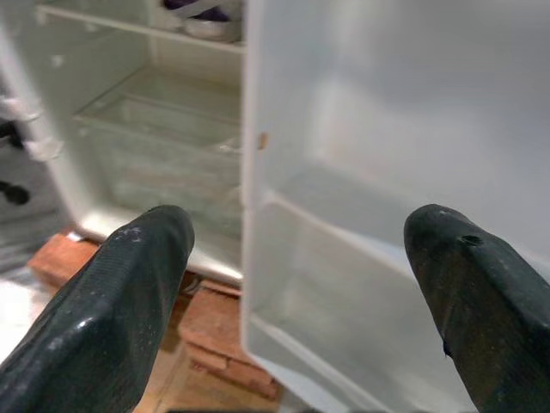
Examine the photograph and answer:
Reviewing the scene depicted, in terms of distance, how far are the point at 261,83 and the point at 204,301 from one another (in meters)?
0.54

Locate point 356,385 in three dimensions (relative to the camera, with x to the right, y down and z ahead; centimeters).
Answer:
(10.3, 22.7, 44.3)

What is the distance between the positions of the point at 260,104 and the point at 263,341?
14.50 inches

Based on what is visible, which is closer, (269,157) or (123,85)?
(269,157)

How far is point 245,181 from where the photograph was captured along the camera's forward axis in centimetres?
30.4

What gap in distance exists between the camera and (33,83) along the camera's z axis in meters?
0.54

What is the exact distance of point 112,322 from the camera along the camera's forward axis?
0.06m

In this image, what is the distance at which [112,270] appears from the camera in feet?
0.21

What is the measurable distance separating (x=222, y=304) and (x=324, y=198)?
0.45 meters

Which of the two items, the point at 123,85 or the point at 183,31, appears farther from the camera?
the point at 123,85

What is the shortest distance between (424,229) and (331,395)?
48.5cm

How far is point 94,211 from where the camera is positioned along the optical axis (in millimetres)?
743

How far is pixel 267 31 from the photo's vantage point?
0.23m

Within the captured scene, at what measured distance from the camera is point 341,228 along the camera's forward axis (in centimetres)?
29.7

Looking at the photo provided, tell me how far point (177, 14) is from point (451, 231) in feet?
1.47

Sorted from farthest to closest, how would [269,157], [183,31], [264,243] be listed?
[183,31] → [264,243] → [269,157]

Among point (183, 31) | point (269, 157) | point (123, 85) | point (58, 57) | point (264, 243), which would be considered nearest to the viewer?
point (269, 157)

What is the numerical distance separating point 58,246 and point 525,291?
868mm

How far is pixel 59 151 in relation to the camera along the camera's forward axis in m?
0.62

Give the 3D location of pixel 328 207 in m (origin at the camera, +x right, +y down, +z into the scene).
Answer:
(0.047, 0.001, 0.307)

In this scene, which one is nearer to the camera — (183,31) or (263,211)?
(263,211)

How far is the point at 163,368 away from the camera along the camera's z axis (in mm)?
779

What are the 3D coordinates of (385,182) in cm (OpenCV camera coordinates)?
(10.0, -2.2, 31.8)
